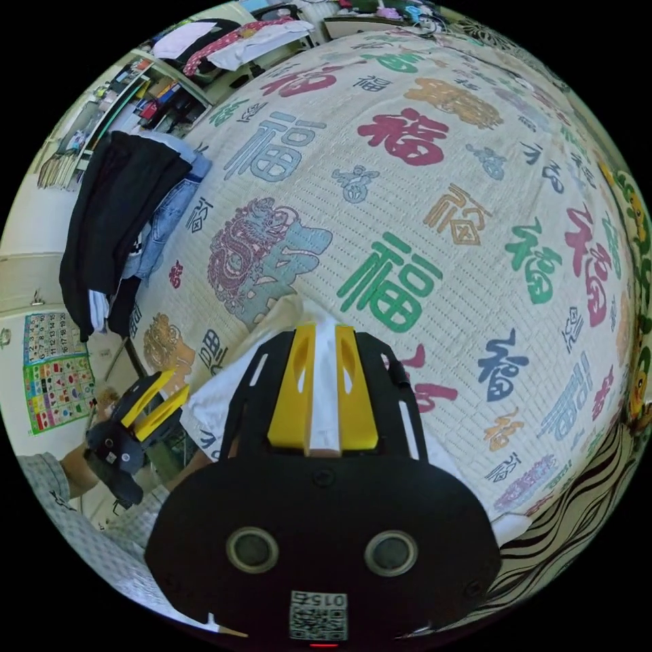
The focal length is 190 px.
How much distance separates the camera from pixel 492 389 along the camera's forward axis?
0.491ft

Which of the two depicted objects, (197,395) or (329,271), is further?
(197,395)

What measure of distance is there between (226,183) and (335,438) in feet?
1.214

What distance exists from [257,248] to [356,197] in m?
0.124

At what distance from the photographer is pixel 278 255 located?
0.197m

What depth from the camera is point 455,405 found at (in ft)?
0.530

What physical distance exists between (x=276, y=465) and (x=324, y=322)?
15.1 centimetres

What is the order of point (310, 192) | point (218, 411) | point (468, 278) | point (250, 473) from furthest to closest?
point (218, 411), point (310, 192), point (468, 278), point (250, 473)

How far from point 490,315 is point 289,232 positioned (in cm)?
22.5

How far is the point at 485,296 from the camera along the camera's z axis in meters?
0.146

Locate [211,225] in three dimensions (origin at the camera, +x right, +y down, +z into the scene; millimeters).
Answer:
(-160, -146, 218)

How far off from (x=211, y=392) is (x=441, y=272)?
12.74 inches

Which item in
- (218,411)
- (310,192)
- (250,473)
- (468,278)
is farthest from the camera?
(218,411)

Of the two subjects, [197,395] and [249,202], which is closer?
[249,202]

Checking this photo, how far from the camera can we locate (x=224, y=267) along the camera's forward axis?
0.217 meters

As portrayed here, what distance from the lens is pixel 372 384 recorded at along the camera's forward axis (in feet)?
0.252

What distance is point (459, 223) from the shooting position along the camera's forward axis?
145mm

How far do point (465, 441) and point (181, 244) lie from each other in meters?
0.477

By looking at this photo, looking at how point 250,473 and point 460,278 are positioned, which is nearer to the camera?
point 250,473

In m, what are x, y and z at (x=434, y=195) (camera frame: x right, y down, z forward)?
(0.112, -0.137, 0.149)

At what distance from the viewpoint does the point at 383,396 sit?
7.2 centimetres

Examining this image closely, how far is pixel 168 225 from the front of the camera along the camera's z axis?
225mm

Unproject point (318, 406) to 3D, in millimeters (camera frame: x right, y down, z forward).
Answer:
(-7, 84, 198)
